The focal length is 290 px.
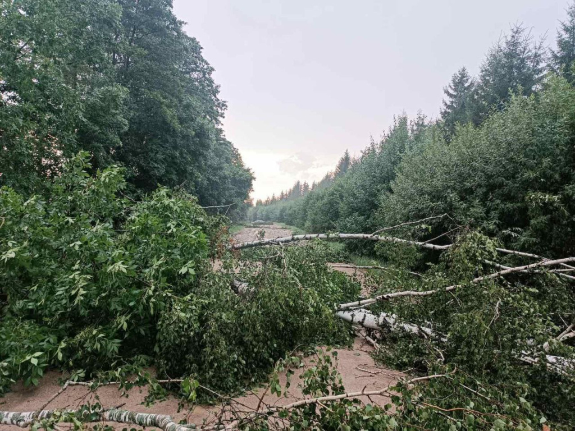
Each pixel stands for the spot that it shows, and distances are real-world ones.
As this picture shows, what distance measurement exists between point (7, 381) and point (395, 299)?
4322mm

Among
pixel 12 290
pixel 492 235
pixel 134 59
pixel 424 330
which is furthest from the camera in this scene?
pixel 134 59

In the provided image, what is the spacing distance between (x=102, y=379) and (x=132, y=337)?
957 millimetres

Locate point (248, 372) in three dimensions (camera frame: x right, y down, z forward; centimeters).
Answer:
(-43, 174, 319)

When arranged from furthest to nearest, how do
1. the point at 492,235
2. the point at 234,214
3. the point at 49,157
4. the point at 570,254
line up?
the point at 234,214 > the point at 49,157 > the point at 492,235 > the point at 570,254

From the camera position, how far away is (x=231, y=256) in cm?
427

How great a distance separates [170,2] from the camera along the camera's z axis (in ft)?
46.4

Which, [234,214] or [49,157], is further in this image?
[234,214]

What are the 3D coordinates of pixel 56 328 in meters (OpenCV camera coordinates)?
(-2.48, 1.21, 3.09)

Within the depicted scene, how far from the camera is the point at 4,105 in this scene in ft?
22.7

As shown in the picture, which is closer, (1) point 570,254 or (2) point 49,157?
(1) point 570,254

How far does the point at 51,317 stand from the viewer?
3074 mm

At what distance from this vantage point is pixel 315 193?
113 ft

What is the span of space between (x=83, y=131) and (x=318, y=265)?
9967 millimetres

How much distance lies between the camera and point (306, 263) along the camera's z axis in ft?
14.0

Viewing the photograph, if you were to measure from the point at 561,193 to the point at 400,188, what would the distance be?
5.00 metres

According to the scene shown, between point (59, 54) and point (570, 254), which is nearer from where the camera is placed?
point (570, 254)

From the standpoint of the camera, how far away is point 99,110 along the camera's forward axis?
985 cm

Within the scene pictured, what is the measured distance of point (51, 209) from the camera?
3.62 meters

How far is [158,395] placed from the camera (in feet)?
8.02

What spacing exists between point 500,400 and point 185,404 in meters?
2.66

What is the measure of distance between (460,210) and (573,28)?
1989 centimetres

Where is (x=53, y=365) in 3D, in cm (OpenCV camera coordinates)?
(-264, 168, 323)
